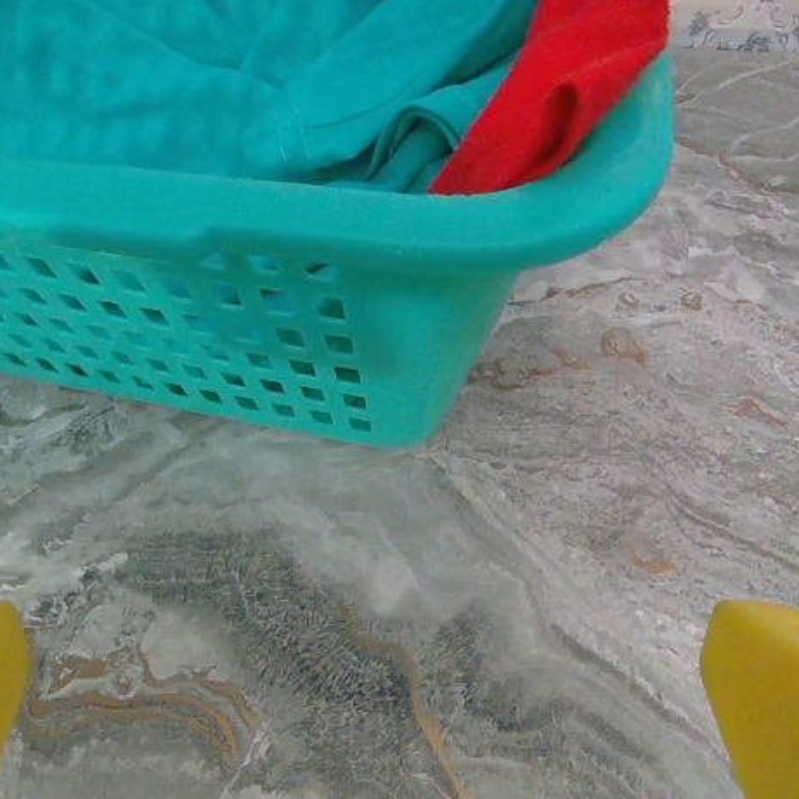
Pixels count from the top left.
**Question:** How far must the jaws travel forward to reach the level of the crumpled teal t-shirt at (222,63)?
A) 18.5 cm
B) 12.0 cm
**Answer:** A)

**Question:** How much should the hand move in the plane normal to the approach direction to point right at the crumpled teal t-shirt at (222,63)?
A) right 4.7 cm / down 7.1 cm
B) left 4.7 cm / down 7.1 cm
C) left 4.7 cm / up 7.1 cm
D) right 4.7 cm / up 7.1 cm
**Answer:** C)

